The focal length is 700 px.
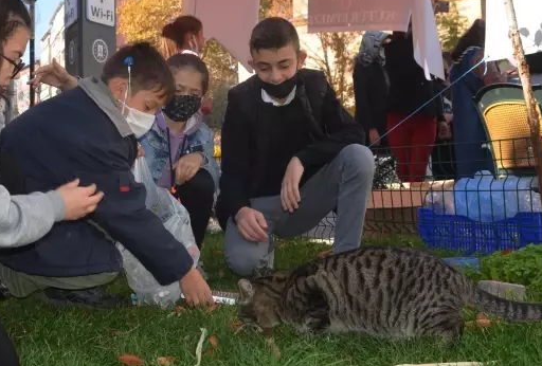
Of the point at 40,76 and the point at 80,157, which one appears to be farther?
the point at 40,76

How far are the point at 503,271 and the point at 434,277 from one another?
961mm

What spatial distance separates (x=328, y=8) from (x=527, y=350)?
4343 mm

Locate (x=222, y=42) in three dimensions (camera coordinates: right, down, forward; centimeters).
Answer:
(-42, -124, 618)

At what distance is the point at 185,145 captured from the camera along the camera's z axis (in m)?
4.60

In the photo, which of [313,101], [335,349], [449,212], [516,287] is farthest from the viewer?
[449,212]

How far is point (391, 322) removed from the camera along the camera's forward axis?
3018 mm

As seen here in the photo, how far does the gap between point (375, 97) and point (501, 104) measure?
2425 millimetres

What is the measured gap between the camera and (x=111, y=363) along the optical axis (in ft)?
8.32

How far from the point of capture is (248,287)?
3.26m

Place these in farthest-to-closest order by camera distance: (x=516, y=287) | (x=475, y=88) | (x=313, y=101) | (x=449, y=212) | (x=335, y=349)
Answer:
(x=475, y=88), (x=449, y=212), (x=313, y=101), (x=516, y=287), (x=335, y=349)

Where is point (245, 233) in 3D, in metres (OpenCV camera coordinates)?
(-0.15, 0.29, 4.03)

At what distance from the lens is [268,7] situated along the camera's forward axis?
23922mm

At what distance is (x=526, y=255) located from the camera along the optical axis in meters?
3.84

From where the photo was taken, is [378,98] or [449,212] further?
[378,98]

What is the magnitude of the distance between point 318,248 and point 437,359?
302 cm

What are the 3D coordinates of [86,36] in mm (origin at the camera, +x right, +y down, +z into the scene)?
(-2413, -1915, 9129)

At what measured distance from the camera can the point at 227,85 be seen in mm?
28044

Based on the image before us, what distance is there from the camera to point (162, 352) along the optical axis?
8.64 feet

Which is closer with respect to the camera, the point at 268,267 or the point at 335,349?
the point at 335,349

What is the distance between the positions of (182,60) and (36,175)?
61.2 inches

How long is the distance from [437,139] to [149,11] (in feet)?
54.3

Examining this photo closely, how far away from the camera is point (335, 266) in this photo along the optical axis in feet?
10.5
